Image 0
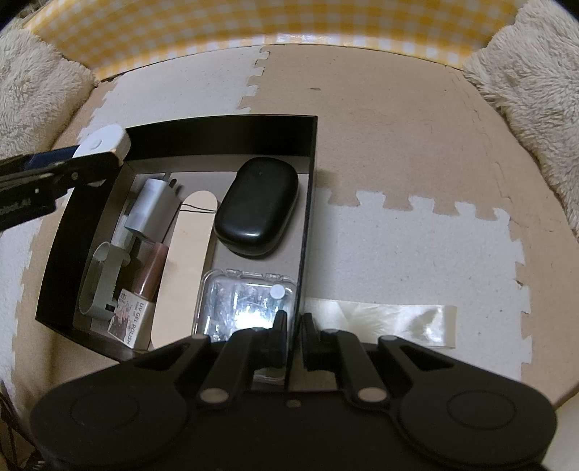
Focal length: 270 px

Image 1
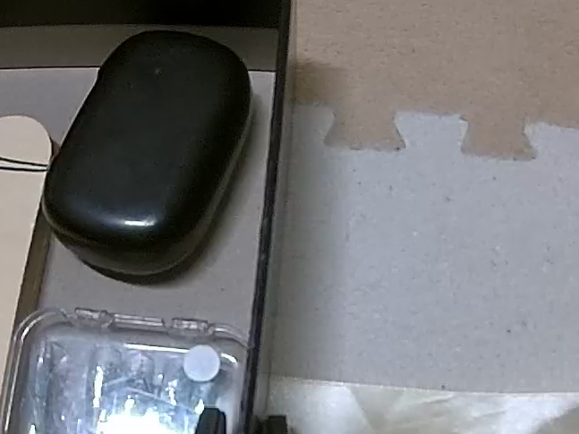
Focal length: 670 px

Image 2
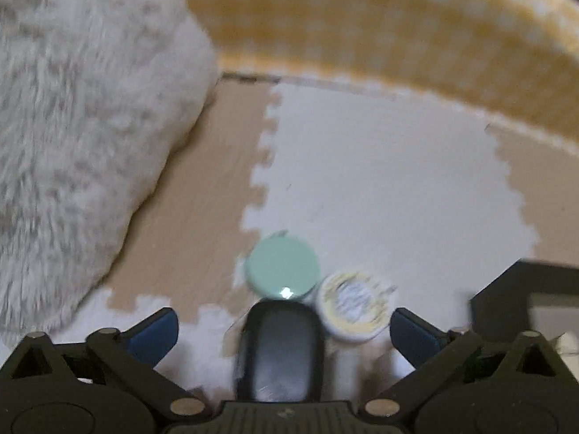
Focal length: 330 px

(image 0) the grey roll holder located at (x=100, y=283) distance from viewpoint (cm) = 16.9
